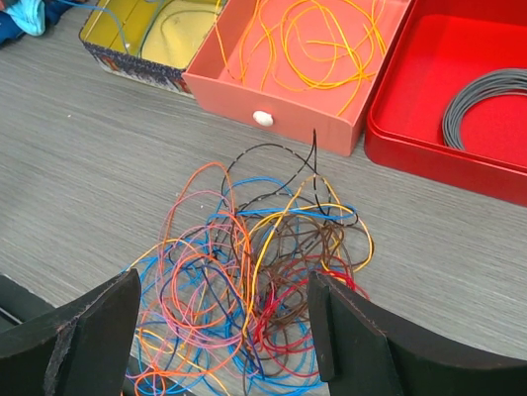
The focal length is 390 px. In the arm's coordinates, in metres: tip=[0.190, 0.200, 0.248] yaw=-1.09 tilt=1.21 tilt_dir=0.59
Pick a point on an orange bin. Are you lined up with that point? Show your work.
Orange bin: at (290, 68)
Spot straight below the gripper: (297, 331)
Error right in the image ~ 0.008 m
Error up in the image ~ 0.292 m
Image right, in the arm's axes = (cos(yaw), sin(yaw)) = (cos(-1.09), sin(-1.09)) = (0.462, -0.887)
Image up, in the arm's axes = (-sin(yaw), cos(yaw)) = (0.887, 0.462)
Move = error right * image right + error up * image up = 0.008 * (0.462, -0.887) + 0.292 * (0.887, 0.462) = (0.263, 0.128) m
New position = tip + move = (0.190, 0.200) + (0.263, 0.128) = (0.453, 0.328) m
Distance to move = sqrt(0.263**2 + 0.128**2) = 0.292 m
Lined up (within 0.02 m)? 0.292 >= 0.02, so no
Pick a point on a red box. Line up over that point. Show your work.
Red box: at (454, 42)
Spot straight below the gripper: (297, 331)
Error right in the image ~ 0.178 m
Error up in the image ~ 0.287 m
Image right, in the arm's axes = (cos(yaw), sin(yaw)) = (cos(-1.09), sin(-1.09)) = (0.462, -0.887)
Image up, in the arm's axes = (-sin(yaw), cos(yaw)) = (0.887, 0.462)
Move = error right * image right + error up * image up = 0.178 * (0.462, -0.887) + 0.287 * (0.887, 0.462) = (0.337, -0.025) m
New position = tip + move = (0.190, 0.200) + (0.337, -0.025) = (0.527, 0.175) m
Distance to move = sqrt(0.337**2 + (-0.025)**2) = 0.338 m
Already lined up (within 0.02 m)? 0.338 >= 0.02, so no
